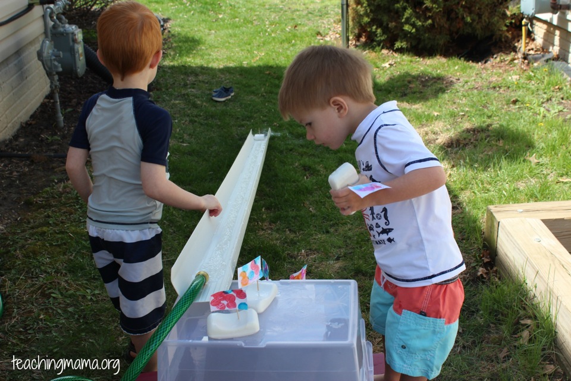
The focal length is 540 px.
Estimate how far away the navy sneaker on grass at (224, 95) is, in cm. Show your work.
Edge pixels: (212, 94), (234, 94)
Actual span ~ 26.9 cm
Apparent span = 234 - 212 = 22 px
Depth = focal length * actual span / apparent span = 540 * 26.9 / 22 = 660.3 cm
